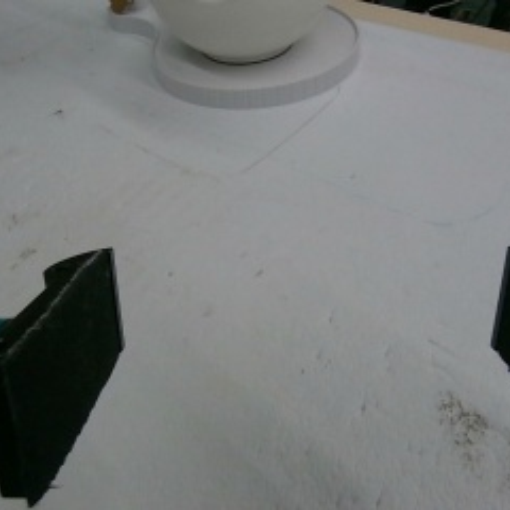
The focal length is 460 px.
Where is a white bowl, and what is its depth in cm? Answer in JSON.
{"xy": [241, 30], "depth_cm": 30.3}
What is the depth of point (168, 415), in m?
0.183
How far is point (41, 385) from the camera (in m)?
0.070
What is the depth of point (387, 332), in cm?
20.0
